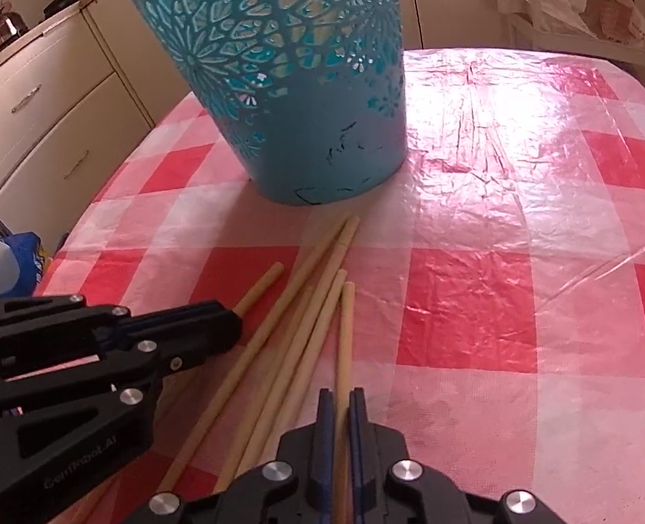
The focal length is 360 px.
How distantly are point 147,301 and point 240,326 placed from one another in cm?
7.3

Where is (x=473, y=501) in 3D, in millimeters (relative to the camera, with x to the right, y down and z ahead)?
(34, 53, 63)

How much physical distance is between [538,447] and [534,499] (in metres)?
0.046

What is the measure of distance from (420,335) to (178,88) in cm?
141.0

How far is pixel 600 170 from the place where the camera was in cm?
15.9

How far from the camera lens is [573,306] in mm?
120

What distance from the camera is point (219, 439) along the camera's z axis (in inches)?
4.98

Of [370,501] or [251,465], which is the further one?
[251,465]

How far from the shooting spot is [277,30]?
11.6 centimetres

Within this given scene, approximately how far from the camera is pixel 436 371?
0.122m

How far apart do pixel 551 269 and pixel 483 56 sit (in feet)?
0.801

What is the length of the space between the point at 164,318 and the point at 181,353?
2.0 cm

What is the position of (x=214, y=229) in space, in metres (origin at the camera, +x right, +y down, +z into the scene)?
(-0.064, -0.020, 0.209)

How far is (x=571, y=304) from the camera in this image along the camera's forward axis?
0.121 metres

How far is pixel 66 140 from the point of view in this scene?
988mm

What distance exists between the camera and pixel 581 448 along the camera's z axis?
8.6cm

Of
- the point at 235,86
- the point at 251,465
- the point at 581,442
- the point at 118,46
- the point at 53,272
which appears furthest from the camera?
the point at 118,46

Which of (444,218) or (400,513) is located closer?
(400,513)

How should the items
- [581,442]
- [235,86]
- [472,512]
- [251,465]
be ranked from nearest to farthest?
[472,512]
[581,442]
[251,465]
[235,86]

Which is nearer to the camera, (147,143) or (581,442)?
(581,442)

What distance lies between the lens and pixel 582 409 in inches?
3.72

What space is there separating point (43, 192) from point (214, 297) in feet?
3.895

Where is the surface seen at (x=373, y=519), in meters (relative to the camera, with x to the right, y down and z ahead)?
(0.010, 0.052, 0.060)
